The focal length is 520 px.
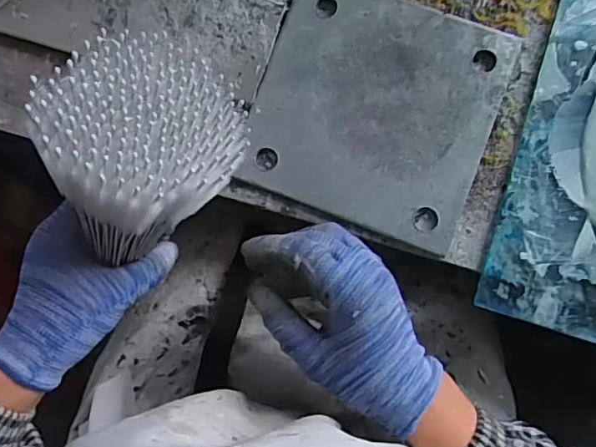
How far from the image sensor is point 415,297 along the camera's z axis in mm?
481

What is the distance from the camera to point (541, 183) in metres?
0.430

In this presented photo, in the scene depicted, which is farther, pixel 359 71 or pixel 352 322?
pixel 359 71

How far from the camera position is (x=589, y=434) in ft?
3.784

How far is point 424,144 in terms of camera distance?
1.427 ft

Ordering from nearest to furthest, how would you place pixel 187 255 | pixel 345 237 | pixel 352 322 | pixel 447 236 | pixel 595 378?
pixel 352 322 → pixel 345 237 → pixel 447 236 → pixel 187 255 → pixel 595 378

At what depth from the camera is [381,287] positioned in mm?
335

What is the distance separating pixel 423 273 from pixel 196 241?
0.224m

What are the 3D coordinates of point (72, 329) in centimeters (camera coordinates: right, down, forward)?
(-13.9, 6.5, 32.1)

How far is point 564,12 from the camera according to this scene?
442mm

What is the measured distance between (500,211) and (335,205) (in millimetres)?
134

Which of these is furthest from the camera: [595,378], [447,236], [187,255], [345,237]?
[595,378]

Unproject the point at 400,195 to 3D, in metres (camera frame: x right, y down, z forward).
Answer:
(0.083, -0.023, 0.431)

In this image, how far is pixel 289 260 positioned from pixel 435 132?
184 millimetres

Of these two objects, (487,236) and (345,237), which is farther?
(487,236)

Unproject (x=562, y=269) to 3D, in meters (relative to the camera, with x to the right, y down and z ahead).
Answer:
(0.209, 0.036, 0.424)

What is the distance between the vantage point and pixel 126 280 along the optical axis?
1.125 ft

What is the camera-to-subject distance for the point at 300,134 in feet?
1.435

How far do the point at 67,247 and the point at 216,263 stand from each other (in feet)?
0.623

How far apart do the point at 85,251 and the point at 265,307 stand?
123 mm

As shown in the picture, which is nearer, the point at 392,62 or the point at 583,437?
the point at 392,62

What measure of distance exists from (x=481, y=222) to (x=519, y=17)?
17.9 cm

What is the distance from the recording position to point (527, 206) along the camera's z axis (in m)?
0.429
